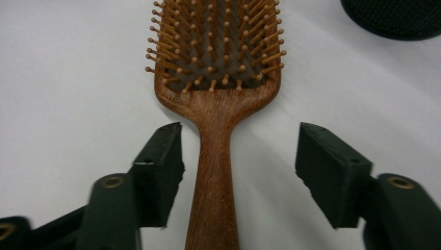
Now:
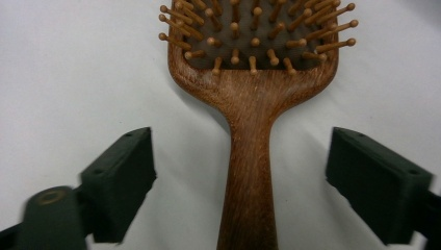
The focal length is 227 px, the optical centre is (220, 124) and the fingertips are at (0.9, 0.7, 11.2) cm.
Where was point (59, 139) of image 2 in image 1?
[73, 149]
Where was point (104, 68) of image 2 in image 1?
[108, 95]
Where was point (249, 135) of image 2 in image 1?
[212, 137]
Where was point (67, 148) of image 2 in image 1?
[78, 156]
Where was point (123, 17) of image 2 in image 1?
[122, 57]
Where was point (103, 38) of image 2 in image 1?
[107, 73]
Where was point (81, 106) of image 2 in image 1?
[90, 124]
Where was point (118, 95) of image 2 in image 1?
[118, 115]
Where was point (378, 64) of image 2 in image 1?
[317, 81]
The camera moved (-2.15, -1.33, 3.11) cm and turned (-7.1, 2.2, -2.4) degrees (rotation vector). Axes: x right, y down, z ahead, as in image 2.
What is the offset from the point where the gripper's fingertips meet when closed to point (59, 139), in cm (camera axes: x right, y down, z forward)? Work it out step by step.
Match in image 1: (73, 149)
Lens distortion: small
Corrected for the turn = (73, 149) rotated by (7.1, -2.2, 2.4) degrees = (61, 115)
Disparity in y = 115 - 139 = -24 px
Pixels from centre = 115 - 124 = -9 px
Depth = (focal length × move down - pixels from centre × move ahead) / disparity = (227 × (-1.33) - (-9) × 3.11) / (-24) = (-301.91 - (-27.99)) / (-24) = -273.92 / (-24) = 11.4 cm
Right of the camera = (x - centre x) × depth / focal length = (59 - 220) × 11.4 / 227 = -8.1 cm
Down from the camera = (y - centre y) × depth / focal length = (139 - 124) × 11.4 / 227 = 0.8 cm
From the fingertips = (right, down, depth) - fingertips = (-8.1, 0.8, 11.4) - (0.9, 0.7, 11.2) = (-9.0, 0.1, 0.2) cm
Would closing now pinch that exact spot? no
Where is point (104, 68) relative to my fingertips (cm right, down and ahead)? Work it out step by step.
Match in image 1: (108, 95)
Lens distortion: small
Corrected for the turn = (108, 95) rotated by (7.1, -2.2, 2.4) degrees = (96, 60)
Disparity in x = 96 - 104 = -8 px, too small to triangulate
Depth ≈ 12.8 cm
Right of the camera = (x - centre x) × depth / focal length = (104 - 220) × 12.8 / 227 = -6.5 cm
Down from the camera = (y - centre y) × depth / focal length = (68 - 124) × 12.8 / 227 = -3.2 cm
From the fingertips = (right, down, depth) - fingertips = (-6.5, -3.2, 12.8) - (0.9, 0.7, 11.2) = (-7.4, -3.9, 1.6) cm
Would closing now pinch that exact spot? no
